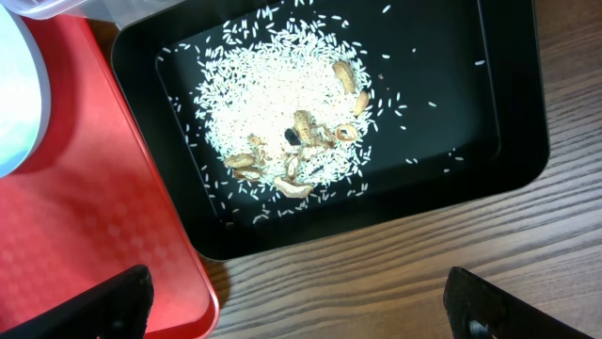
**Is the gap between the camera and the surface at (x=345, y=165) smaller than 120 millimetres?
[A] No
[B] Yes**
[A] No

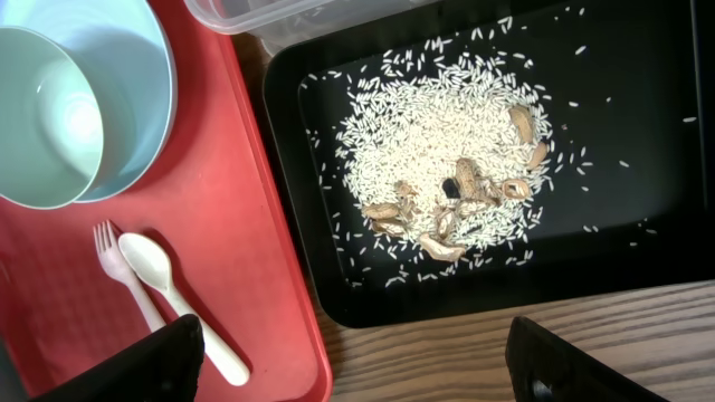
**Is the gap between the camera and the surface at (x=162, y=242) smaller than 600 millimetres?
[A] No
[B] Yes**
[B] Yes

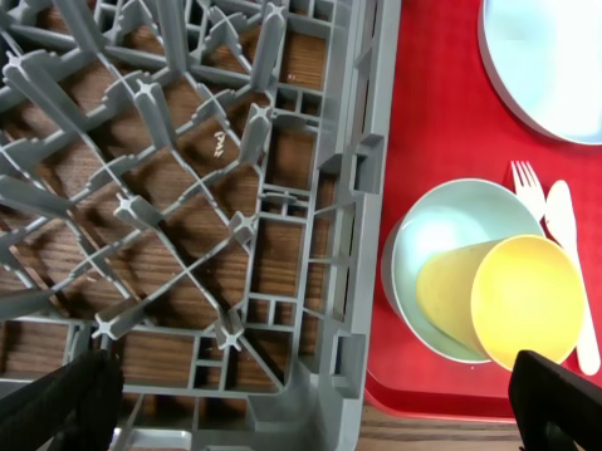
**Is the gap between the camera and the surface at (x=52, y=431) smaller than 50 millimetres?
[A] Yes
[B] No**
[B] No

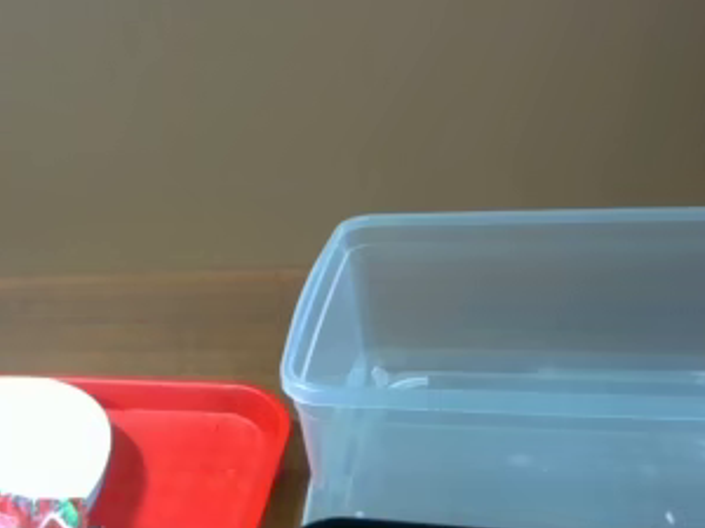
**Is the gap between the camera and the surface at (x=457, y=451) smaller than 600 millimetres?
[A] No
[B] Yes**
[B] Yes

